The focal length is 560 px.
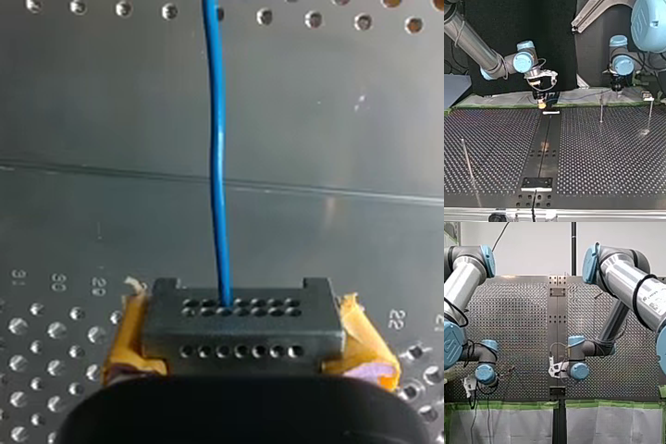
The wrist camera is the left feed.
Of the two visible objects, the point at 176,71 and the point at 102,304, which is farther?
the point at 102,304

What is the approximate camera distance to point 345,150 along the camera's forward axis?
0.239 meters

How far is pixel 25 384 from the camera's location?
0.284m

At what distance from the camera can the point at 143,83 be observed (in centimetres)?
24.6

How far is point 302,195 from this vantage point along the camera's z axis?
0.246 m

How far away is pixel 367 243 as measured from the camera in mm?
246

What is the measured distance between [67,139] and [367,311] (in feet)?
0.516

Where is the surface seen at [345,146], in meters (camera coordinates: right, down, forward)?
(0.053, -0.032, 0.239)

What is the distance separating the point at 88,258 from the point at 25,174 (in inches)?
1.89

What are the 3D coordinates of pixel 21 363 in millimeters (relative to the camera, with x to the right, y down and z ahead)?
(-101, 72, 283)

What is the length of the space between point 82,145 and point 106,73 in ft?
0.111

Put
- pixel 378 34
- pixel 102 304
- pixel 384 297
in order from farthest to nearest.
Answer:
pixel 102 304
pixel 384 297
pixel 378 34

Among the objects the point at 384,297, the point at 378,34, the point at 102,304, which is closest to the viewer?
the point at 378,34

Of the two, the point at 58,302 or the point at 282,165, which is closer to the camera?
the point at 282,165

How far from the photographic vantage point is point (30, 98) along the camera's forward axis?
254 millimetres

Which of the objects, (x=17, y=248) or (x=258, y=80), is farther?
(x=17, y=248)

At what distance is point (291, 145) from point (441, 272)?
8.7cm

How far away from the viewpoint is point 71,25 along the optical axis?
245mm

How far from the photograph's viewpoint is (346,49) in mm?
231

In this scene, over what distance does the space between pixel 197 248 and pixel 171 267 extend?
16mm

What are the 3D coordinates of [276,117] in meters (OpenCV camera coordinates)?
(0.024, -0.045, 0.241)

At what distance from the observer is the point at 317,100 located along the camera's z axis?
0.777 ft

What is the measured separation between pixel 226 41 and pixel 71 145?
84 mm
